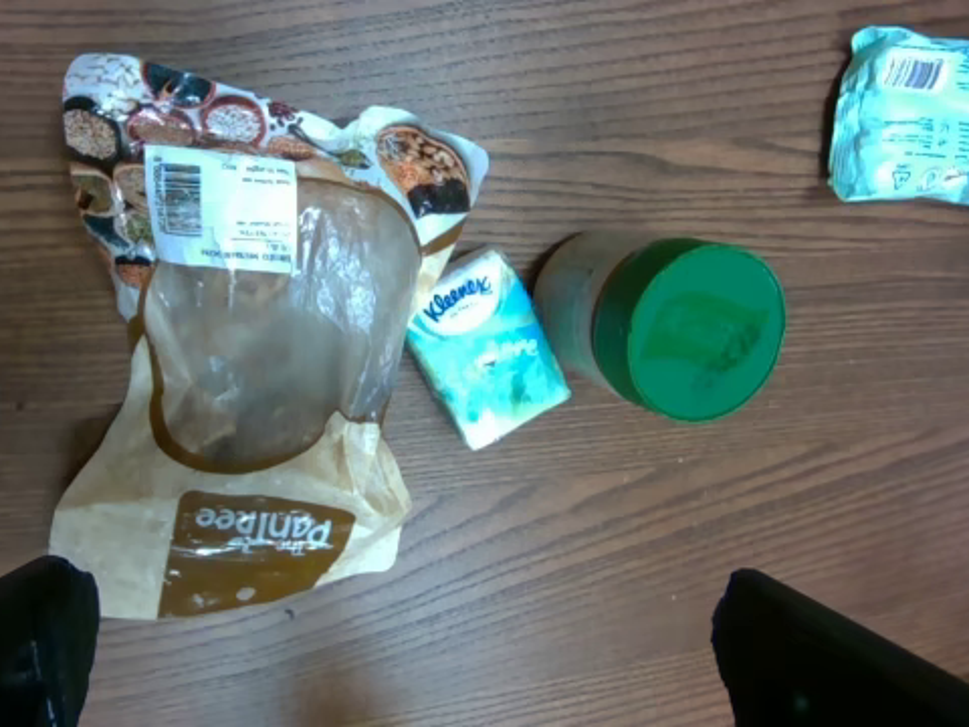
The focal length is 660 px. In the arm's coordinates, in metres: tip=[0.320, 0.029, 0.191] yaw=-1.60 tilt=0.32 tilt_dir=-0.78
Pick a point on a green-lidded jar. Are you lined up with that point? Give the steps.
Green-lidded jar: at (665, 314)
Where the gripper would land: (304, 361)
Offset right in the picture: about 0.122 m
Offset up in the picture: about 0.023 m
Picture right, in the arm's axes = (cos(yaw), sin(yaw)) = (cos(-1.60), sin(-1.60)) = (-0.029, -1.000)
Picture up, in the arm's axes = (-sin(yaw), cos(yaw)) = (1.000, -0.029)
Move = offset right * picture right + offset up * picture up = 0.122 * (-0.029, -1.000) + 0.023 * (1.000, -0.029) = (0.019, -0.123) m
New position = tip + move = (0.320, 0.029) + (0.019, -0.123) = (0.339, -0.094) m
Length of the move = sqrt(0.019^2 + (-0.123)^2) = 0.124 m
Lined up (within 0.02 m)? 0.124 >= 0.02, so no
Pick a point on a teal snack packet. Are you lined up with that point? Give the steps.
Teal snack packet: at (929, 87)
Where the gripper would land: (304, 361)
Offset right in the picture: about 0.298 m
Offset up in the picture: about 0.118 m
Picture right, in the arm's axes = (cos(yaw), sin(yaw)) = (cos(-1.60), sin(-1.60)) = (-0.029, -1.000)
Picture up, in the arm's axes = (-sin(yaw), cos(yaw)) = (1.000, -0.029)
Move = offset right * picture right + offset up * picture up = 0.298 * (-0.029, -1.000) + 0.118 * (1.000, -0.029) = (0.109, -0.301) m
New position = tip + move = (0.320, 0.029) + (0.109, -0.301) = (0.429, -0.272) m
Length of the move = sqrt(0.109^2 + (-0.301)^2) = 0.320 m
Lined up (within 0.02 m)? 0.320 >= 0.02, so no
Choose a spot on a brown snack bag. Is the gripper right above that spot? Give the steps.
Brown snack bag: at (273, 219)
Where the gripper would land: (304, 361)
Offset right in the picture: about -0.011 m
Offset up in the picture: about 0.053 m
Picture right, in the arm's axes = (cos(yaw), sin(yaw)) = (cos(-1.60), sin(-1.60)) = (-0.029, -1.000)
Picture up, in the arm's axes = (-sin(yaw), cos(yaw)) = (1.000, -0.029)
Move = offset right * picture right + offset up * picture up = -0.011 * (-0.029, -1.000) + 0.053 * (1.000, -0.029) = (0.053, 0.009) m
New position = tip + move = (0.320, 0.029) + (0.053, 0.009) = (0.373, 0.038) m
Length of the move = sqrt(0.053^2 + 0.009^2) = 0.054 m
Lined up (within 0.02 m)? 0.054 >= 0.02, so no
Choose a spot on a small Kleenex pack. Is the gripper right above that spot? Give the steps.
Small Kleenex pack: at (475, 336)
Where the gripper would land: (304, 361)
Offset right in the picture: about 0.072 m
Offset up in the picture: about 0.006 m
Picture right, in the arm's axes = (cos(yaw), sin(yaw)) = (cos(-1.60), sin(-1.60)) = (-0.029, -1.000)
Picture up, in the arm's axes = (-sin(yaw), cos(yaw)) = (1.000, -0.029)
Move = offset right * picture right + offset up * picture up = 0.072 * (-0.029, -1.000) + 0.006 * (1.000, -0.029) = (0.004, -0.072) m
New position = tip + move = (0.320, 0.029) + (0.004, -0.072) = (0.324, -0.043) m
Length of the move = sqrt(0.004^2 + (-0.072)^2) = 0.072 m
Lined up (within 0.02 m)? 0.072 >= 0.02, so no
